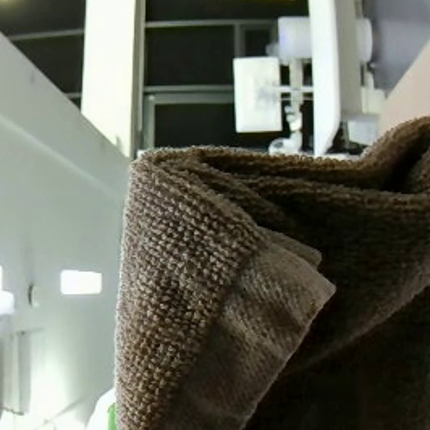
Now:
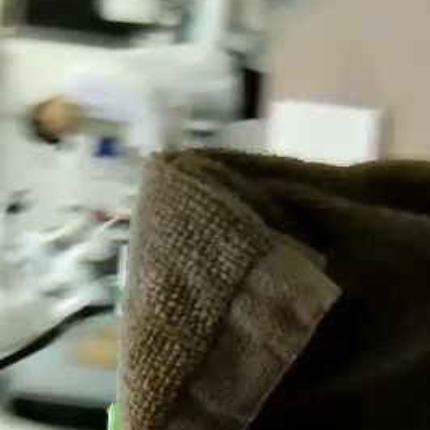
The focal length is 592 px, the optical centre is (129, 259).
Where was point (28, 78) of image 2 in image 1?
hidden
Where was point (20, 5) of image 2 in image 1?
[151, 128]
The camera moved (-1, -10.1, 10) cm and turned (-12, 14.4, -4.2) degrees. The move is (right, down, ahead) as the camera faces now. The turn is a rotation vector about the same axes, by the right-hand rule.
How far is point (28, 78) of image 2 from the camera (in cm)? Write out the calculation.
In image 1: hidden, so can't triangulate
Depth by eye ≈ 537.7 cm
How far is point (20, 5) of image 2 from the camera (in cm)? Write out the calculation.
In image 1: (151, 128)
Lens distortion: too large to triangulate
Depth by eye ≈ 500.6 cm
